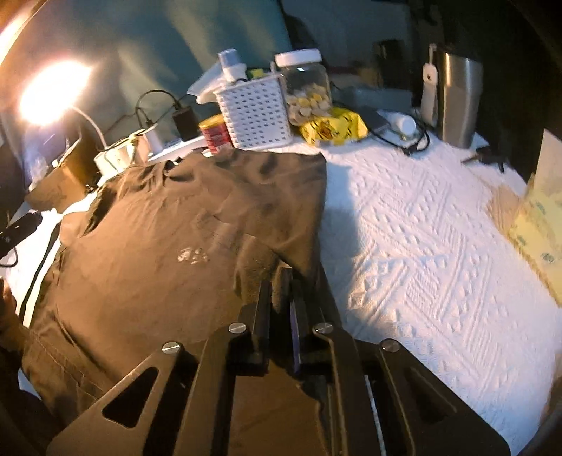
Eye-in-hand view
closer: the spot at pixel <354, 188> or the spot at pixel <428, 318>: spot at pixel <428, 318>
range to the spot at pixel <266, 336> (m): 0.08
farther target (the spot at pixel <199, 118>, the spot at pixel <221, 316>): spot at pixel <199, 118>
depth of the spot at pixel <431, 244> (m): 0.15
